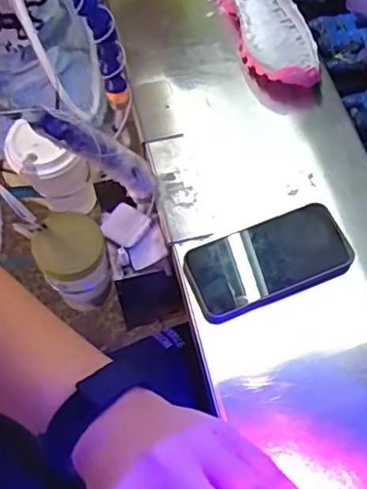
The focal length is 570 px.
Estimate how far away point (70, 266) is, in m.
0.622
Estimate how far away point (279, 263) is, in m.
0.562
